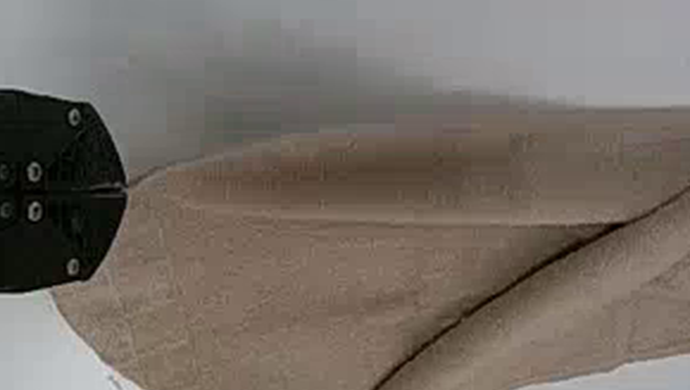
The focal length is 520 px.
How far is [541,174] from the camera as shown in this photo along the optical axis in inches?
11.87

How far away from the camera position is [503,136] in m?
0.315

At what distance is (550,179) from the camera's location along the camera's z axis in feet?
0.991

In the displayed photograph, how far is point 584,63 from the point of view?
1.056 feet

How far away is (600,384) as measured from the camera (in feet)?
1.352

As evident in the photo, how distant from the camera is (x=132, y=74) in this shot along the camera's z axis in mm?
298

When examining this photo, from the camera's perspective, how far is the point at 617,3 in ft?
1.013

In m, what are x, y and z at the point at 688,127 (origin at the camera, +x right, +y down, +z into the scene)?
(0.204, -0.041, 0.326)

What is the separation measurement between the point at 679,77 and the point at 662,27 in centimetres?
3.3

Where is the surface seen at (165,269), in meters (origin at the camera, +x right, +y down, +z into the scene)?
(-0.101, 0.042, 0.281)

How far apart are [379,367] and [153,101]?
213mm

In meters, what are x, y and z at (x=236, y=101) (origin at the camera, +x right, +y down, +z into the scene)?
(-0.066, -0.057, 0.308)

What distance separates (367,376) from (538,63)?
0.713ft

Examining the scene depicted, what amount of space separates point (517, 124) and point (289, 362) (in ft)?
0.650

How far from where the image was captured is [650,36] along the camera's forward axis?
0.316 metres

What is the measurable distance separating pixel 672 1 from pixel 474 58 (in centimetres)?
11.2

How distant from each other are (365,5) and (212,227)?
15.4 centimetres

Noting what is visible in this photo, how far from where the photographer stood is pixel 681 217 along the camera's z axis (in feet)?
1.008
